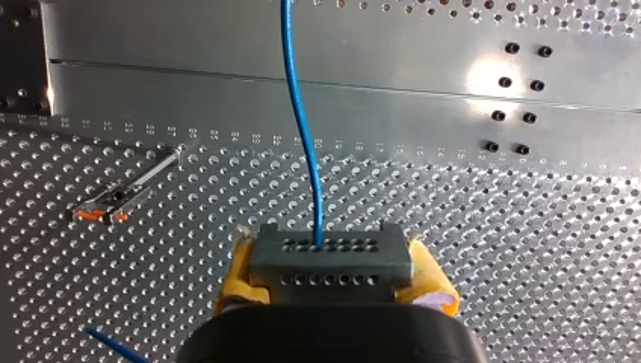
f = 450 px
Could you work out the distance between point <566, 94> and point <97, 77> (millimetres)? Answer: Estimated: 432 mm.
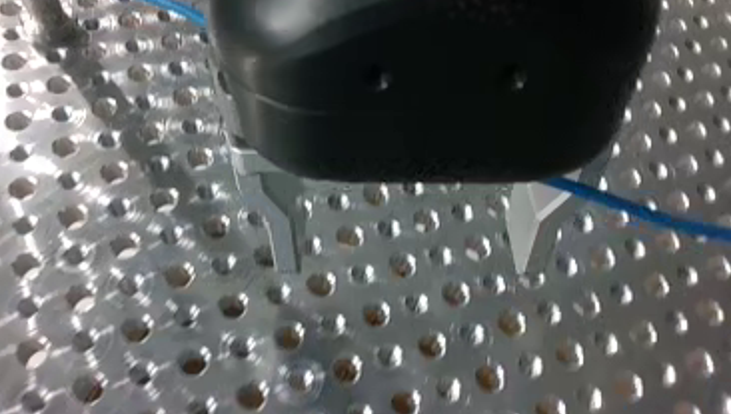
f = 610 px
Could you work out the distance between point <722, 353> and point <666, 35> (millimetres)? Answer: Estimated: 154 mm.
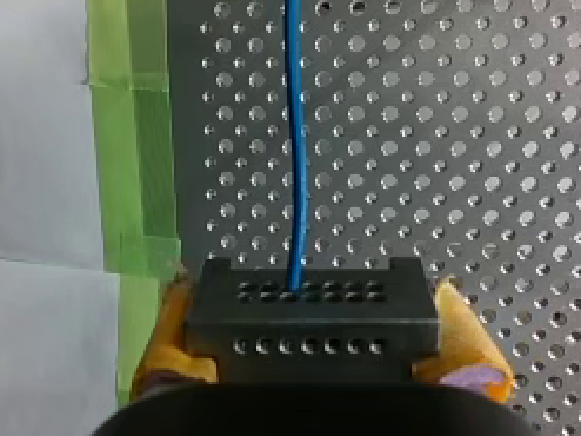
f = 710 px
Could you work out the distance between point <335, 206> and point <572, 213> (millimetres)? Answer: Estimated: 137 mm.
